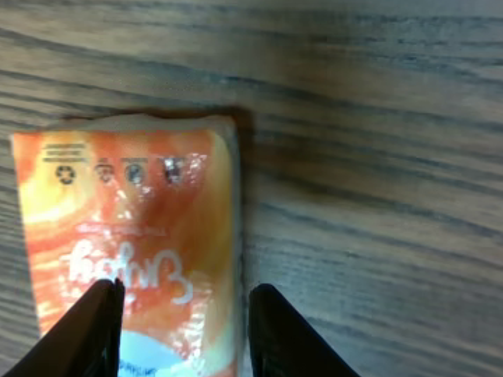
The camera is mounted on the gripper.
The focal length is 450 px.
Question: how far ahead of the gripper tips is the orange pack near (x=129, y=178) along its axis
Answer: 20 mm more.

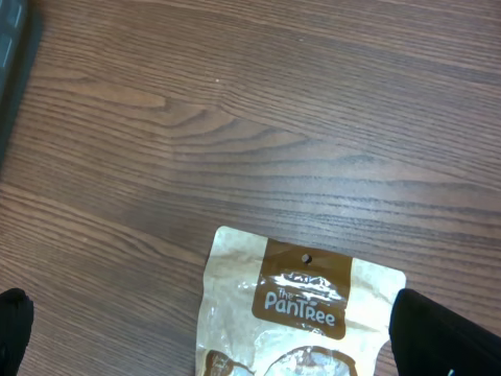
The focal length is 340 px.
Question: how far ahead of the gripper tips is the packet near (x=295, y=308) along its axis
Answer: 126 mm more.

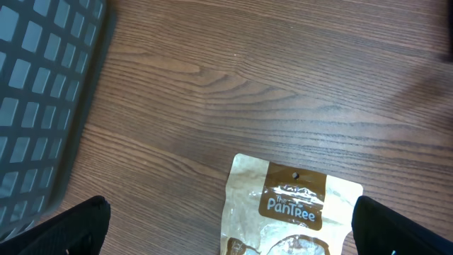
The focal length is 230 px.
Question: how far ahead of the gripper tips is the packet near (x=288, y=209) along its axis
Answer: 126 mm more.

